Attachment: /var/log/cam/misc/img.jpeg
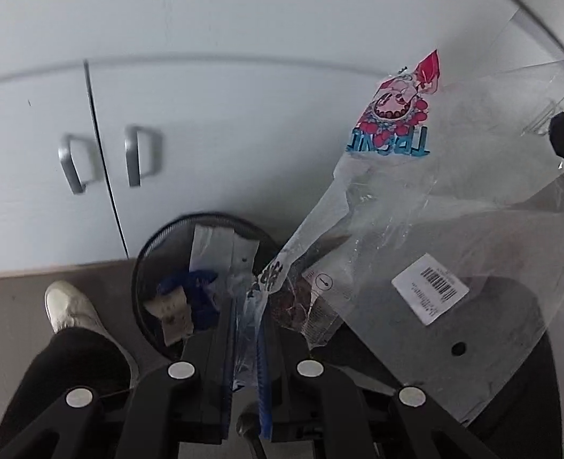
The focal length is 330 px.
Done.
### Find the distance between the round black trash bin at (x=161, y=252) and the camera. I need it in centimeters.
The round black trash bin at (x=161, y=252) sits 55.2 centimetres from the camera.

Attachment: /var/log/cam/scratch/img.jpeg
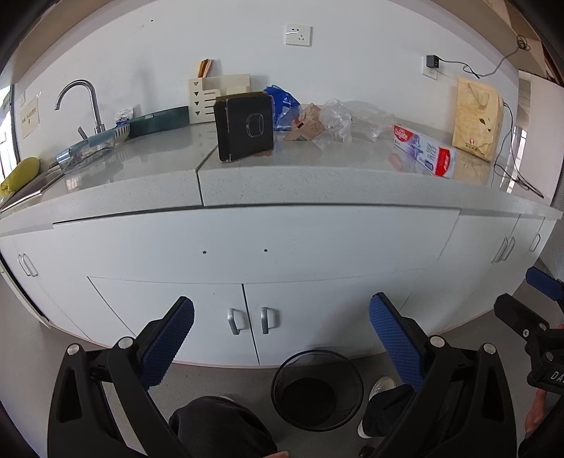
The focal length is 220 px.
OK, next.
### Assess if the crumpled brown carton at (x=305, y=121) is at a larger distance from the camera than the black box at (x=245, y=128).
Yep.

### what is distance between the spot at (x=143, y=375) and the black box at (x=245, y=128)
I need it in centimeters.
Measured in 3D, the distance from the spot at (x=143, y=375) to the black box at (x=245, y=128) is 26.6 centimetres.

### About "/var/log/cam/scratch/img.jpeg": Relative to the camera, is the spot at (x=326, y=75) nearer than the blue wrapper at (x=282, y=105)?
Nope.

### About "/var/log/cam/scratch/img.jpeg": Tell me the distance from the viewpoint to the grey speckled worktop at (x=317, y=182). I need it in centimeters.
From the lens, the grey speckled worktop at (x=317, y=182) is about 25.5 centimetres away.

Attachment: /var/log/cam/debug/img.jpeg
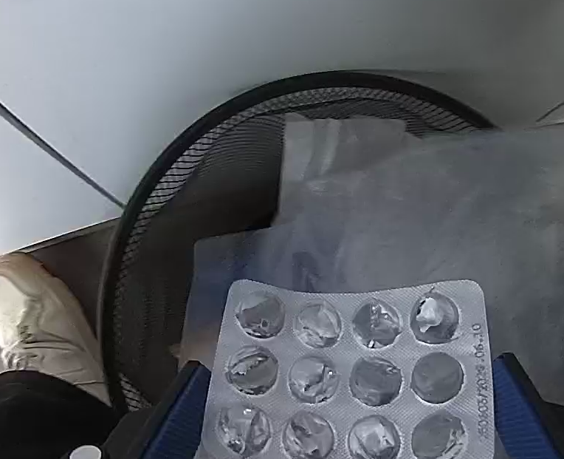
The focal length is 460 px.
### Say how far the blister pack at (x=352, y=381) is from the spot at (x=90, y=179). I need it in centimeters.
The distance of the blister pack at (x=352, y=381) from the spot at (x=90, y=179) is about 23.8 centimetres.

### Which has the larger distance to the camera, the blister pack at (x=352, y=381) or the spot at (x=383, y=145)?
Comparing the blister pack at (x=352, y=381) with the spot at (x=383, y=145), the object at greater depth is the spot at (x=383, y=145).

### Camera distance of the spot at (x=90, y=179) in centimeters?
The photo places the spot at (x=90, y=179) at a depth of 28.9 centimetres.

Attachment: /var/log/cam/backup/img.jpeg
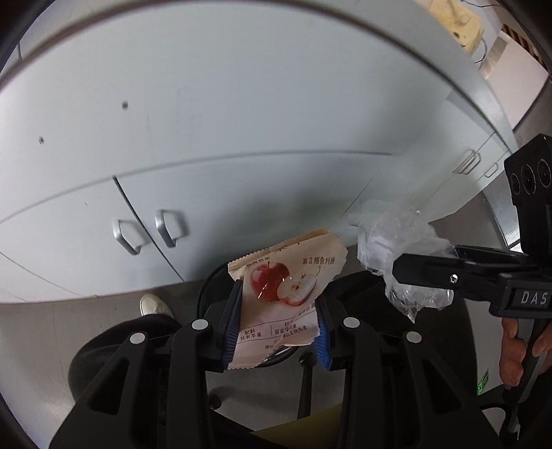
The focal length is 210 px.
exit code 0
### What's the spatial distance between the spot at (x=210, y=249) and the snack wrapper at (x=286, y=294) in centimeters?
The 3D distance between the spot at (x=210, y=249) and the snack wrapper at (x=286, y=294) comes to 38.5 centimetres.

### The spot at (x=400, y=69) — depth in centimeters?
The range from the camera to the spot at (x=400, y=69) is 13.6 centimetres.

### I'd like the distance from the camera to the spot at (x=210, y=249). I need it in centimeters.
The spot at (x=210, y=249) is at a depth of 45.6 centimetres.

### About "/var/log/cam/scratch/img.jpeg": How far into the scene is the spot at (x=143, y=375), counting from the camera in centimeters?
The spot at (x=143, y=375) lies at roughly 5.2 centimetres from the camera.

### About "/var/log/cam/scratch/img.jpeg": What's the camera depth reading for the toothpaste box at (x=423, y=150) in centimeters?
The distance between the lens and the toothpaste box at (x=423, y=150) is 29.3 centimetres.

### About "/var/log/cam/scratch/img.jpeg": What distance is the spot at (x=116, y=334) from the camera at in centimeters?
The distance between the camera and the spot at (x=116, y=334) comes out to 54.9 centimetres.

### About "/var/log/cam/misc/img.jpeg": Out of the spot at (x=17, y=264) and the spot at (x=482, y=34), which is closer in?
Of the spot at (x=17, y=264) and the spot at (x=482, y=34), nearest the camera position is the spot at (x=482, y=34).

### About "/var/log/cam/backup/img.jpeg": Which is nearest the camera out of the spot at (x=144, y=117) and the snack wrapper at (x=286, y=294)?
Comparing the spot at (x=144, y=117) and the snack wrapper at (x=286, y=294), the smaller distance from the camera belongs to the snack wrapper at (x=286, y=294).

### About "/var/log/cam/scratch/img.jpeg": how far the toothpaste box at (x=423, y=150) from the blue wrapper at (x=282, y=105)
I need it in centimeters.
Between the toothpaste box at (x=423, y=150) and the blue wrapper at (x=282, y=105), the distance is 31.5 centimetres.

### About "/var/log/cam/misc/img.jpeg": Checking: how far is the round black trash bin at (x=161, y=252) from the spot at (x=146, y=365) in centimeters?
The distance of the round black trash bin at (x=161, y=252) from the spot at (x=146, y=365) is about 27.7 centimetres.

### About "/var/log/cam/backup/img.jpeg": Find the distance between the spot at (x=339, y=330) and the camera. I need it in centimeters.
In camera coordinates, the spot at (x=339, y=330) has a depth of 7.4 centimetres.

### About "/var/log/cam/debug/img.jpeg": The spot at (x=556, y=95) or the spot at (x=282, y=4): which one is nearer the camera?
When the spot at (x=556, y=95) and the spot at (x=282, y=4) are compared by distance to the camera, the closer is the spot at (x=282, y=4).

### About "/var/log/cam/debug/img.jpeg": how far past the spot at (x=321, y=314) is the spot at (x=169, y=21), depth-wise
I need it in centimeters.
The difference in camera distance, the spot at (x=169, y=21) minus the spot at (x=321, y=314), is 2.6 centimetres.

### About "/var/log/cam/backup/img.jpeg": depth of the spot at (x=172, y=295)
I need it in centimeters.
The spot at (x=172, y=295) lies at roughly 65.3 centimetres from the camera.

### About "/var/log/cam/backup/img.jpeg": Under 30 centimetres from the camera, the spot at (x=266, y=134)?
Yep.

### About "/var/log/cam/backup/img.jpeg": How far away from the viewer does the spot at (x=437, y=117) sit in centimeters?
The distance between the lens and the spot at (x=437, y=117) is 21.3 centimetres.

